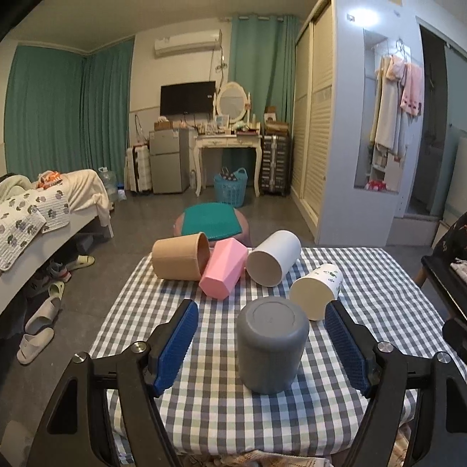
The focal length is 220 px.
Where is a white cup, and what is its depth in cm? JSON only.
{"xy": [273, 262], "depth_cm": 35.1}
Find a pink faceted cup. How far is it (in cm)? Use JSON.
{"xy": [223, 273], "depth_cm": 33.3}
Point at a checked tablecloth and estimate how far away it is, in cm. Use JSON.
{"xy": [370, 287], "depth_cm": 38.1}
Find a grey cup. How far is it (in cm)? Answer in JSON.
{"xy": [272, 344], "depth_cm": 17.0}
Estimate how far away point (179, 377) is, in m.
0.219
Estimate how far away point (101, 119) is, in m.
2.262
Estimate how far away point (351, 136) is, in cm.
118.1
